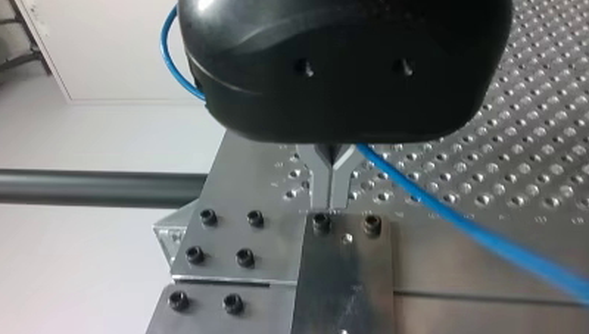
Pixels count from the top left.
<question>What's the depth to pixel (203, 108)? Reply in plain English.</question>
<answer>Maybe 64.2 inches.</answer>
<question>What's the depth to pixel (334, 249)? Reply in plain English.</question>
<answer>Maybe 10.0 inches.</answer>
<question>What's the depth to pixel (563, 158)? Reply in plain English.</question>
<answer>Maybe 11.8 inches.</answer>
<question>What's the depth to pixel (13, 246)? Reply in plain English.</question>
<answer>Maybe 48.4 inches.</answer>
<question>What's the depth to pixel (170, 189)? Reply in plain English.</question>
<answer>Maybe 14.0 inches.</answer>
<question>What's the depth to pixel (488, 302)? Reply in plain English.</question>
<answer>Maybe 8.8 inches.</answer>
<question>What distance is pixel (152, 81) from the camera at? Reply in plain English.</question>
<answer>The depth is 63.1 inches.</answer>
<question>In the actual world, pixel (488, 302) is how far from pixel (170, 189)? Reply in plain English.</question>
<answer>The distance is about 9.5 inches.</answer>
